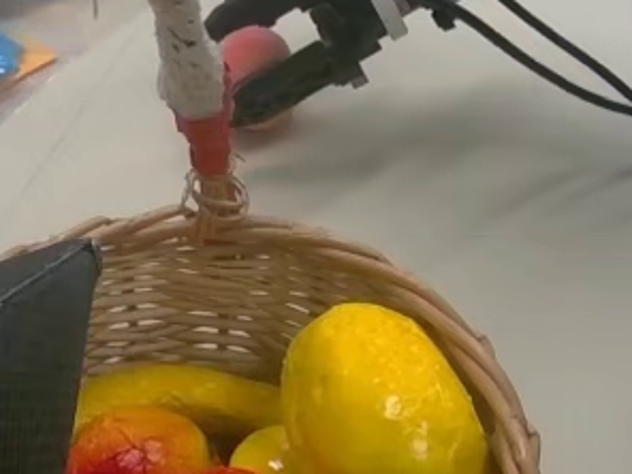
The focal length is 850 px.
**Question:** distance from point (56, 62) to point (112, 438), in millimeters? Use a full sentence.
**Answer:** Measured point to point, point (56, 62) and point (112, 438) are 366 millimeters apart.

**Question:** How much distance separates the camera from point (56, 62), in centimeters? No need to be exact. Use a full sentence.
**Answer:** The range from the camera to point (56, 62) is 56 centimeters.

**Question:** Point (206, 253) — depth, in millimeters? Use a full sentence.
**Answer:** From the lens, point (206, 253) is about 288 millimeters away.

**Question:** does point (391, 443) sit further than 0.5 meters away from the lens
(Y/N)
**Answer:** N.

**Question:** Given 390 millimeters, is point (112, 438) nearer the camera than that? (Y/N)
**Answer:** Y.

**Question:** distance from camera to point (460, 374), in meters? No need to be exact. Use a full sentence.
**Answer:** The z-distance from the camera to point (460, 374) is 0.26 meters.

